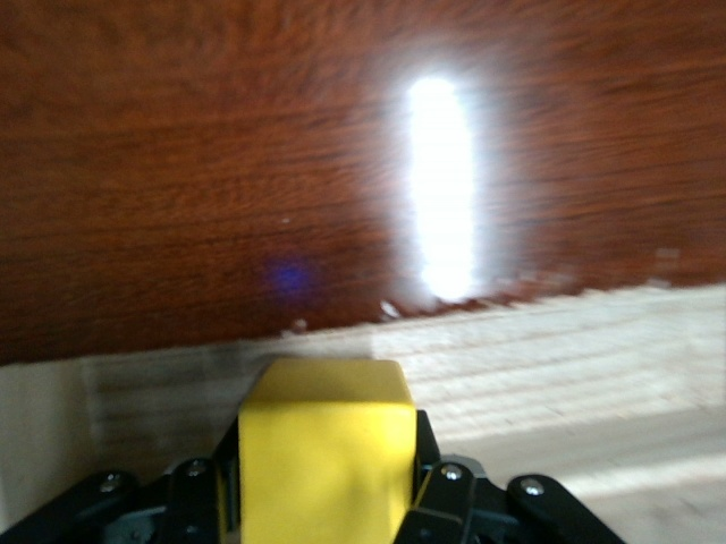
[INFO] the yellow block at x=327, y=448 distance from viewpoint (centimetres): 12.3
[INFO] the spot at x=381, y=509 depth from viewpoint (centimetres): 12.4
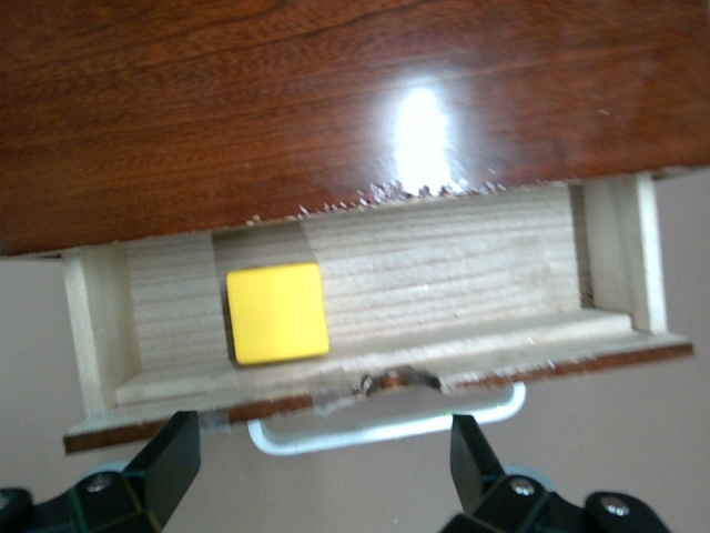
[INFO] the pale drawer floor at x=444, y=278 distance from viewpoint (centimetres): 27.9
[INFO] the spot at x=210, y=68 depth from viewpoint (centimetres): 18.4
